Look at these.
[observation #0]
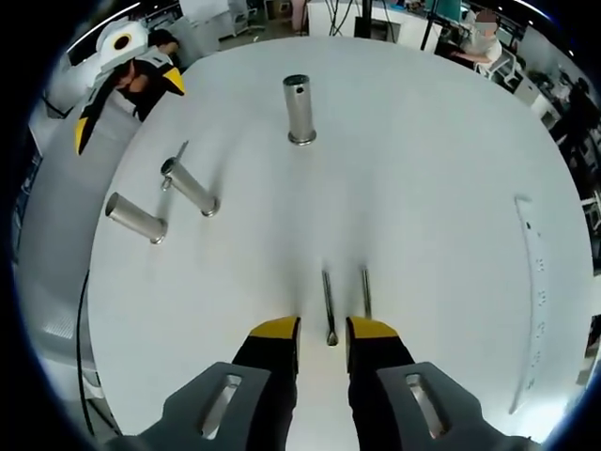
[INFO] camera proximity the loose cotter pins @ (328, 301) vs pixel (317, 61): The loose cotter pins @ (328, 301)
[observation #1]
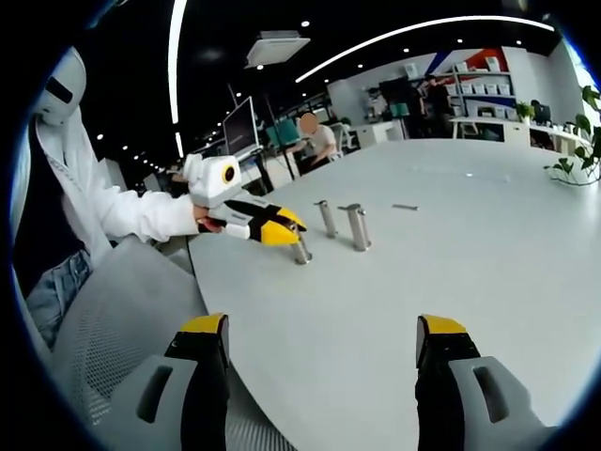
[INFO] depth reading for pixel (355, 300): 202 mm
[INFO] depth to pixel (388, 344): 144 mm
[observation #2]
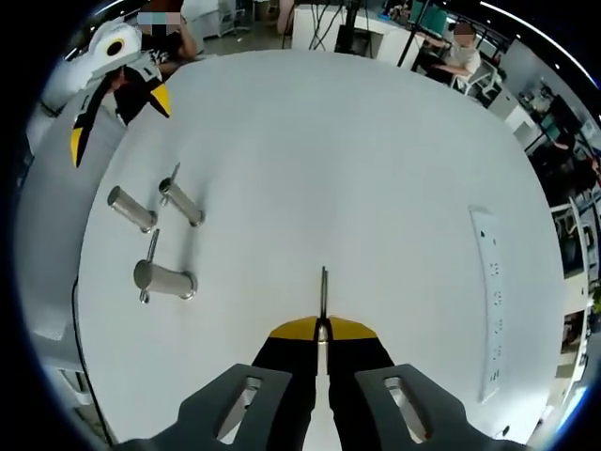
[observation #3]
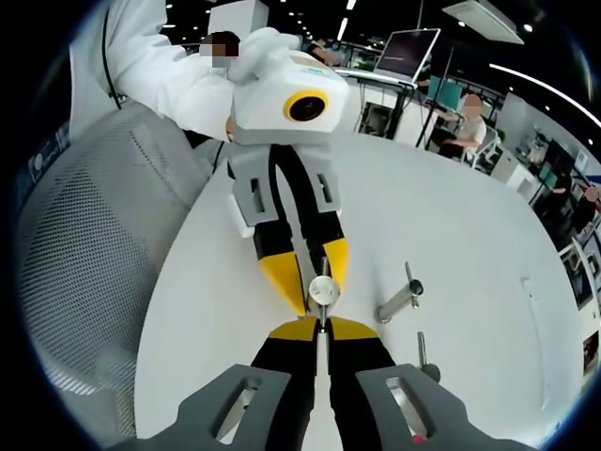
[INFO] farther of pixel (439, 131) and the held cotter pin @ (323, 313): Pixel (439, 131)
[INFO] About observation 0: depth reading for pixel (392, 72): 226 mm
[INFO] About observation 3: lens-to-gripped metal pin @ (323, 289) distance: 115 mm
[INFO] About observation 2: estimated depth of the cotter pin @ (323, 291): 162 mm
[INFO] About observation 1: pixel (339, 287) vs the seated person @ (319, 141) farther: The seated person @ (319, 141)
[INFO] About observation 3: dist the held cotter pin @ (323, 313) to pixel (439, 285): 170 mm
